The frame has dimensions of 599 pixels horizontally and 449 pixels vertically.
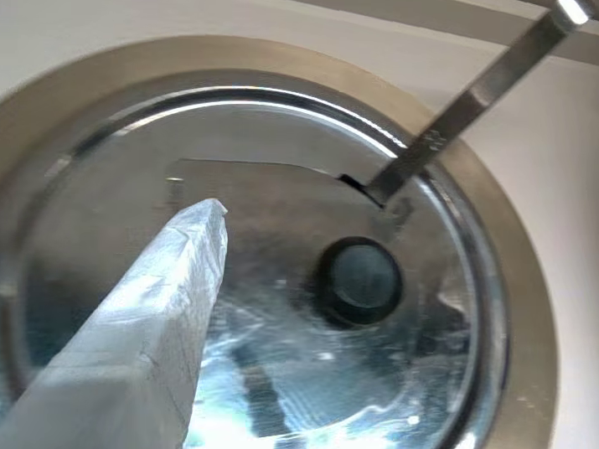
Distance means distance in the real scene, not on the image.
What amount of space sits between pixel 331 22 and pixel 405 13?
0.169 feet

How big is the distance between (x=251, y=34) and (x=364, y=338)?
18.8 cm

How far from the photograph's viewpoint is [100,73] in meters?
0.286

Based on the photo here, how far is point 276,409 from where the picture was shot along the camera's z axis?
0.762 ft

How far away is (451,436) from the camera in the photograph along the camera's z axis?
242 mm

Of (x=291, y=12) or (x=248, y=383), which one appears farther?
(x=291, y=12)

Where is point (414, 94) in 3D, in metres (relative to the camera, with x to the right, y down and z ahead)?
(0.074, -0.083, 0.338)

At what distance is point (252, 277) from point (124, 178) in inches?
2.91

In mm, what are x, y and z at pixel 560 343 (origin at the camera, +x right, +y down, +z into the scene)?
(147, 67, 282)

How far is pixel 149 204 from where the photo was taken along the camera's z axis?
262 mm

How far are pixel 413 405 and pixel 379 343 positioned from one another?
1.30 inches

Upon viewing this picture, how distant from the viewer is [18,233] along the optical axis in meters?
0.240

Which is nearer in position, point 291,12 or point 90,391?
point 90,391

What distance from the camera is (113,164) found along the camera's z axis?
0.873ft

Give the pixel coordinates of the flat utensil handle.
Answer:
(485, 90)

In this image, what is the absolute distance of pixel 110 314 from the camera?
0.297 ft

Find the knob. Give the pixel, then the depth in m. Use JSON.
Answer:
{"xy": [358, 281], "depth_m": 0.251}

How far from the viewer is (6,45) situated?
0.284m

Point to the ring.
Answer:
(518,334)

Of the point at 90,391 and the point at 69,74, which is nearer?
the point at 90,391

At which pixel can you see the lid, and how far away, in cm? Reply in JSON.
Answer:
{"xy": [259, 399], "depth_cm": 23.3}
